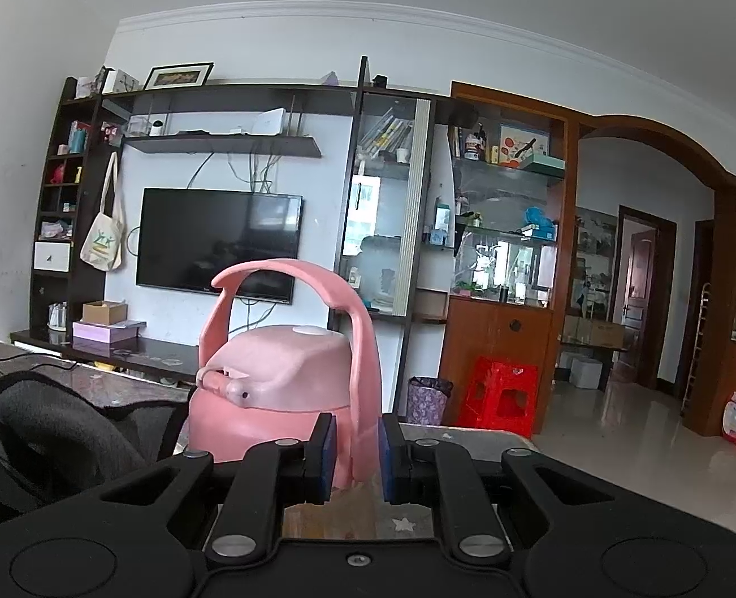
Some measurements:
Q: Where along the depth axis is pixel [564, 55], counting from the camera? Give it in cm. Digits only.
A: 244.8
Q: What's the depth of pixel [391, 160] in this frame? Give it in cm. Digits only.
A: 216.9
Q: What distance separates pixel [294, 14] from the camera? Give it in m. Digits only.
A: 2.411
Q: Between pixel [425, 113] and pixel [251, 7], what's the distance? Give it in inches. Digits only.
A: 62.5
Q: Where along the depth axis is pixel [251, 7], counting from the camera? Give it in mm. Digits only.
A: 2395
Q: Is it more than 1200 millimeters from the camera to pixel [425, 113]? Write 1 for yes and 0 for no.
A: 1
